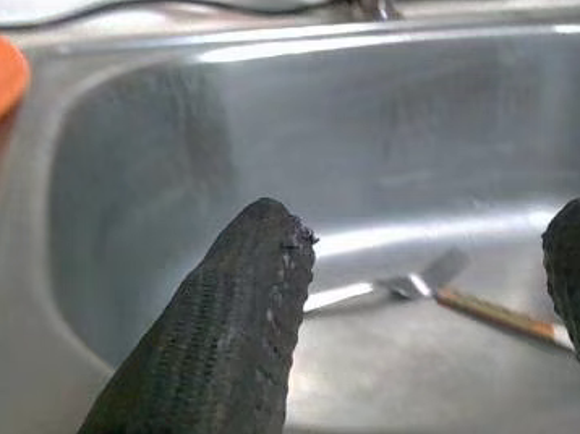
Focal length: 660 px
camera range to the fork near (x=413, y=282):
50 centimetres
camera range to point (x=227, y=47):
45 centimetres
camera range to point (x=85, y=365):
17 centimetres
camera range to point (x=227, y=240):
9 centimetres
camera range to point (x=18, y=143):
31 centimetres
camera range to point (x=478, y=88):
51 centimetres
